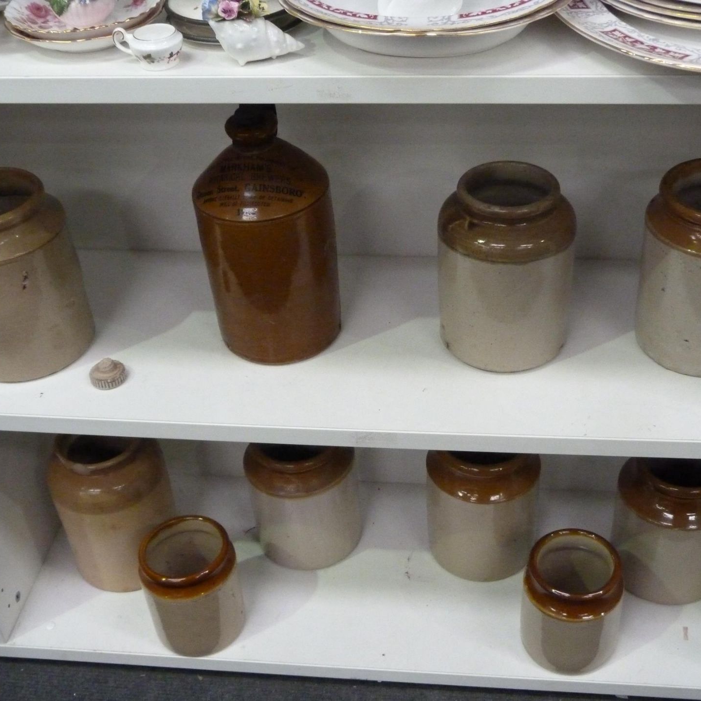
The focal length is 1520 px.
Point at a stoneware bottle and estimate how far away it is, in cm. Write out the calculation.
Location: (268, 243)
Opposite edges: (248, 105), (287, 361)
Size in pixels = √((287 − 248)² + (361 − 105)²) = 259 px
True size ≈ 25.3 cm
Distance = focal length × true size ÷ size in pixels = 1520 × 25.3 ÷ 259 = 148.5 cm
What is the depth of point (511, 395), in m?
1.525
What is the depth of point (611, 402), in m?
1.508
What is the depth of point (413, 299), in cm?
166.5
